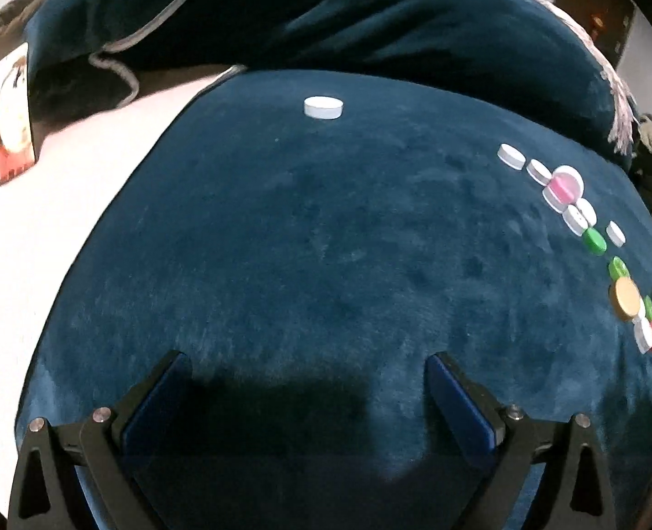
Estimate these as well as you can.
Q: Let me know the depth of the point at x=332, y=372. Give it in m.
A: 0.100 m
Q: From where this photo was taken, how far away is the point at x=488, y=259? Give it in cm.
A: 14.2 cm
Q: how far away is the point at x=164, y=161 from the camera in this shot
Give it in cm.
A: 15.9 cm
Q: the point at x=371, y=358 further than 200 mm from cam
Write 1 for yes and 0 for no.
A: 0
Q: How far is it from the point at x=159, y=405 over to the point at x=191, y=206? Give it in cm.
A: 10.4 cm
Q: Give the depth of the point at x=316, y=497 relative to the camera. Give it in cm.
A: 7.2 cm
